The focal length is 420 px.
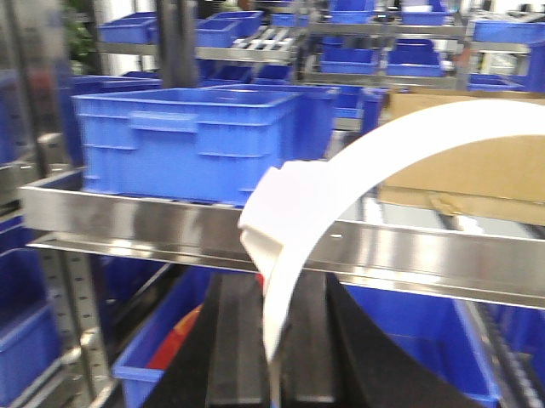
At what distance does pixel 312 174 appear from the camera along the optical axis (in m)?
0.11

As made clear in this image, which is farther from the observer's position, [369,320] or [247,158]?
[247,158]

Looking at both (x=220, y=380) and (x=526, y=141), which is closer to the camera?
(x=220, y=380)

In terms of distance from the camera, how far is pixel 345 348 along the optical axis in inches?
3.00

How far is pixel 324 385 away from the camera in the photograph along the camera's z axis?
0.243 ft

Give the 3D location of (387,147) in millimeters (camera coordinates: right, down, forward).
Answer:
(29, -11, 105)

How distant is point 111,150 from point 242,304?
65.0cm

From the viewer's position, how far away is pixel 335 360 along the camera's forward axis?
79mm

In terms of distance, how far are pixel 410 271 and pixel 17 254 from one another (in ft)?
3.08

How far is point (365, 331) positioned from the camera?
82mm

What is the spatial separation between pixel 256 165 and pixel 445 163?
32.0cm

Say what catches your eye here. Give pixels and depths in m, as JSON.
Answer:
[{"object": "steel rail", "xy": [129, 224], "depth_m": 0.661}]

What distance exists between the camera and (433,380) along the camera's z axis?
6.9cm

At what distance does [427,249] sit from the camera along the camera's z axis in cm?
58.8

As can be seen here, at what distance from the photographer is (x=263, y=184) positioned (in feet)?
0.38

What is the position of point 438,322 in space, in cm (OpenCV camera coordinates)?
(36.5, 29.3, 93.9)

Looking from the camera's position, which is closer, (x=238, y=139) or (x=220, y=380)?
(x=220, y=380)

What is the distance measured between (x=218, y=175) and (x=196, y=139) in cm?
6.4
